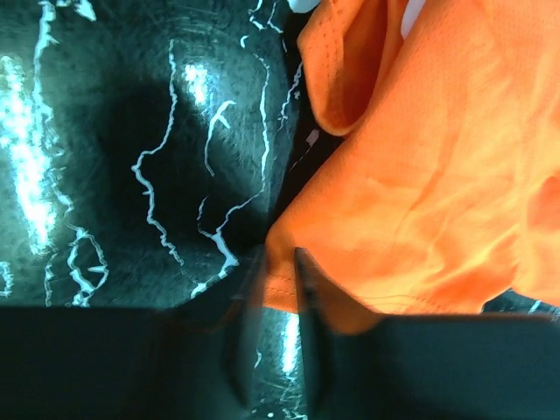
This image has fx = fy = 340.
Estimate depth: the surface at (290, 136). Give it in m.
Estimated at 0.133 m.
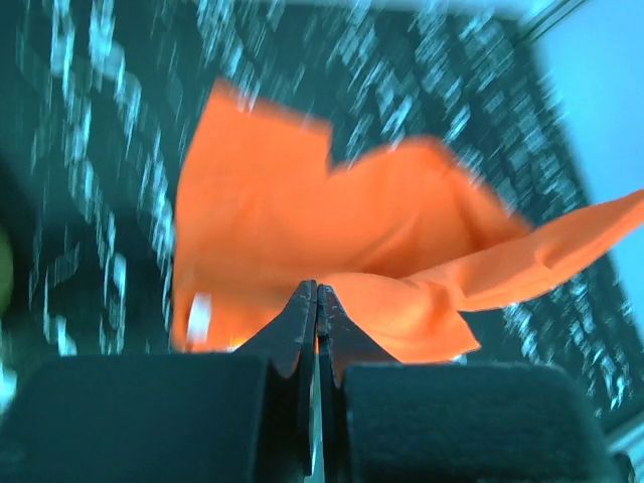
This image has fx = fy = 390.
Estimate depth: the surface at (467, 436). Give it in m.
Estimated at 0.030 m.
